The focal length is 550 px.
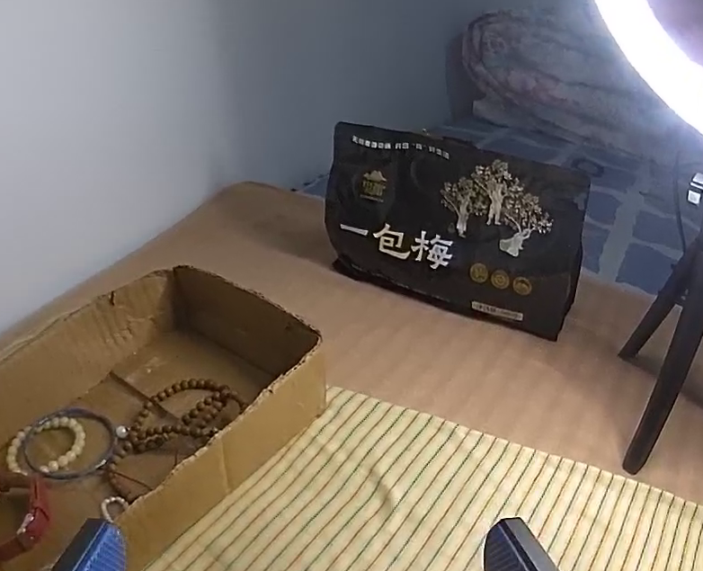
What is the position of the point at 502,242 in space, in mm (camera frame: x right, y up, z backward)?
(125, 38, -448)

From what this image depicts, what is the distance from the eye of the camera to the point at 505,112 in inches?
43.04

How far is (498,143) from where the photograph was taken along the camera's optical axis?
100.7 centimetres

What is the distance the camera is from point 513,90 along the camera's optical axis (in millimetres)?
1055

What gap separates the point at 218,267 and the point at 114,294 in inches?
6.82

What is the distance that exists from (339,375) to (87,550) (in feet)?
1.106

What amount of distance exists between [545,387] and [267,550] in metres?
0.244

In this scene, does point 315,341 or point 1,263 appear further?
point 1,263

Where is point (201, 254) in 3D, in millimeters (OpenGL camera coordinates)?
(-161, 36, -584)

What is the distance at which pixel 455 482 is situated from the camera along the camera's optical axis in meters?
0.325

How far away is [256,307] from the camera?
388 millimetres

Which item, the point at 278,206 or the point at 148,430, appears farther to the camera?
the point at 278,206

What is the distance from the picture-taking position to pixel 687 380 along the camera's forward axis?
0.409 metres

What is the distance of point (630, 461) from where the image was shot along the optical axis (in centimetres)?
33.7

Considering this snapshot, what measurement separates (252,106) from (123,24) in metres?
0.227

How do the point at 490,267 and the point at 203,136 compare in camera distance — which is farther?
the point at 203,136

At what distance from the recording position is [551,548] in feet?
0.915
